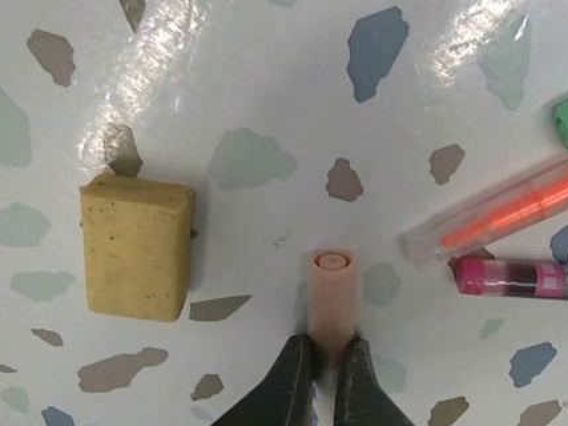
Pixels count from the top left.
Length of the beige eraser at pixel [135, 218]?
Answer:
About 1.3 in
